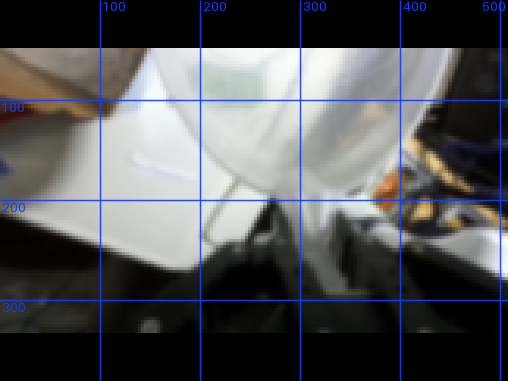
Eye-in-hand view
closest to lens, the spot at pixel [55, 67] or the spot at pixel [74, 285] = spot at pixel [55, 67]
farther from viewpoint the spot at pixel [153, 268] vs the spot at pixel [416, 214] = spot at pixel [153, 268]
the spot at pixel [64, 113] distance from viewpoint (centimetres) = 44.7
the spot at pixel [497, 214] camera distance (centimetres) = 81.6
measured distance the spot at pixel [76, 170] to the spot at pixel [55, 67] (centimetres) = 19.4
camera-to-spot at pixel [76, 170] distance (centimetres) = 47.5
